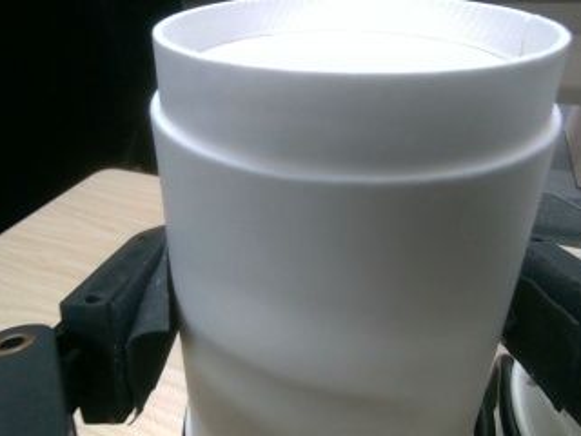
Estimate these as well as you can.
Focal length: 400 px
The distance from the camera to the top white cup at (354, 209) is 4.8 cm.
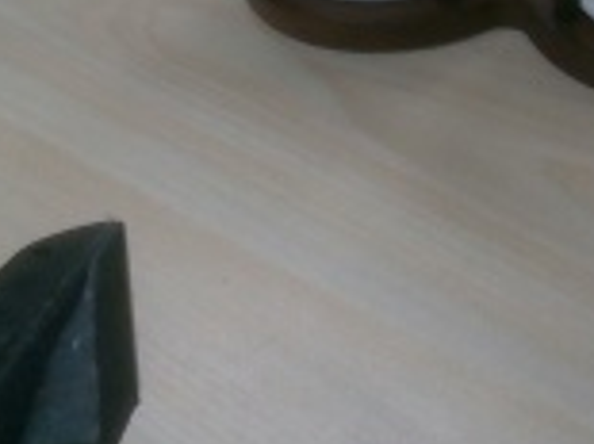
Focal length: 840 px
The distance from the camera to the point at (120, 112) is 26.0 cm.
